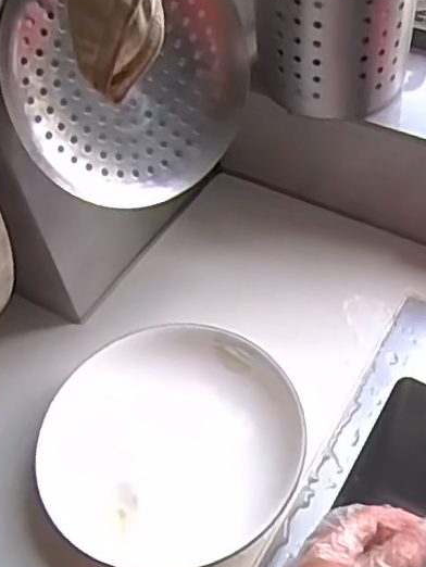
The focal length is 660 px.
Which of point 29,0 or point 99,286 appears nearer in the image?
point 29,0

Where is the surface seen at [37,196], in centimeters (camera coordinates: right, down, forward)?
(-12.2, -6.0, 46.6)

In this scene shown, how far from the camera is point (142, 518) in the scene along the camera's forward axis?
444mm

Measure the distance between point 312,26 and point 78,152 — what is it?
0.619 feet

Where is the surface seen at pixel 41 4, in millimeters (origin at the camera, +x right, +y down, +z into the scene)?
(-100, -164, 400)

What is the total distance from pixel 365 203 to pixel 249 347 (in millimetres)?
184

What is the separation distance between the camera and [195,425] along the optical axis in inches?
19.08

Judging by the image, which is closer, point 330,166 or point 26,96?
point 26,96

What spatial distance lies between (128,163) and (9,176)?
0.079 metres

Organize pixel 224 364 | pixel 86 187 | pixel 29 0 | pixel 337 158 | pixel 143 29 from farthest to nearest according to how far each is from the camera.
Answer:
pixel 337 158 → pixel 224 364 → pixel 86 187 → pixel 29 0 → pixel 143 29

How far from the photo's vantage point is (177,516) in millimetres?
448

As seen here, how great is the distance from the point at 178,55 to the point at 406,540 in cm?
33.5

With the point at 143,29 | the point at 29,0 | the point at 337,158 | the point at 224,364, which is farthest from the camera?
the point at 337,158

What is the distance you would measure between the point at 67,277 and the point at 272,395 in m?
0.186

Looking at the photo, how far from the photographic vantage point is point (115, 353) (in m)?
0.491

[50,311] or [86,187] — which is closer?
[86,187]

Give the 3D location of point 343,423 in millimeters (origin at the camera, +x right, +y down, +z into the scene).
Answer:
(98, 105, 484)

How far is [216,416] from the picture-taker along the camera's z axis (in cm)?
48.8

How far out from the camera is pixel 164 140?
46.7cm

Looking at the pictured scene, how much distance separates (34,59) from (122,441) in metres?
0.261

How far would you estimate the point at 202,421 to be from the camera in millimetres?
486

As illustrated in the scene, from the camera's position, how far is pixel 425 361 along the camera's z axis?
1.672ft

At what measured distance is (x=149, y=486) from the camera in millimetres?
460
